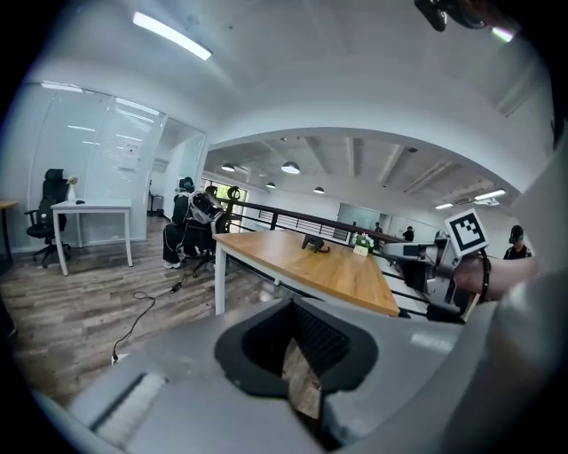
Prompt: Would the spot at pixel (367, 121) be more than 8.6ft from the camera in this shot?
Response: No.

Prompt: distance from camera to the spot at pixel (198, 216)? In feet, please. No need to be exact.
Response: 4ft.

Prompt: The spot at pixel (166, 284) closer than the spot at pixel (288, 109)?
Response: Yes.

